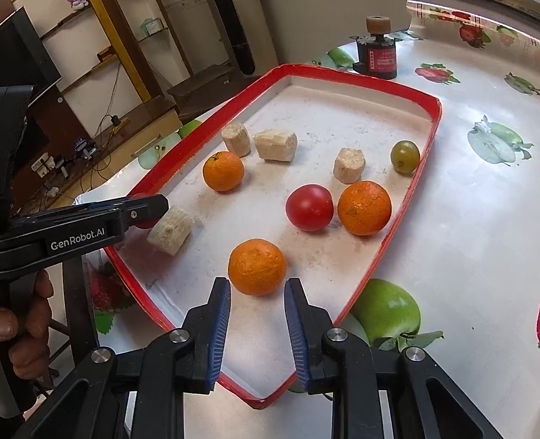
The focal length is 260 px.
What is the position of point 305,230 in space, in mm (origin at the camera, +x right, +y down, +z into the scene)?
(24, 7, 177)

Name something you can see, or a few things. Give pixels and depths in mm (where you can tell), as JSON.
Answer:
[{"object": "mandarin", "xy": [257, 266], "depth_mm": 148}, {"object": "tablecloth", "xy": [484, 223]}, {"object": "larger orange", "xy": [364, 208], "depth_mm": 155}]

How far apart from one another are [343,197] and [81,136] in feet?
6.869

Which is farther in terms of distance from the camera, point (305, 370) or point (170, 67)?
point (170, 67)

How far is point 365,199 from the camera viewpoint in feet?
0.513

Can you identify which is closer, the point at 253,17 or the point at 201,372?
the point at 201,372

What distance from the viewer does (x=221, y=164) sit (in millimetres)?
211

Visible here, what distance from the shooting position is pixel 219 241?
200mm

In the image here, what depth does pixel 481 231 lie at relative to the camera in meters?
0.152

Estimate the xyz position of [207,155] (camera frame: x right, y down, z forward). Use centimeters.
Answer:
(-6.7, -6.8, 27.0)

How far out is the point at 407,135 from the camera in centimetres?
22.4

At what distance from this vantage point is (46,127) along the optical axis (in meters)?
1.305

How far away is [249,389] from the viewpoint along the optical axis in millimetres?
131

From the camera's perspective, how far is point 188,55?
5.644 feet

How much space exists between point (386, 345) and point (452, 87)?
1.147 feet

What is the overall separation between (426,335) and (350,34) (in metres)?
1.743

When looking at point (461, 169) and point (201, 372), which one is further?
point (461, 169)

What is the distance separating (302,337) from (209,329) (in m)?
0.031
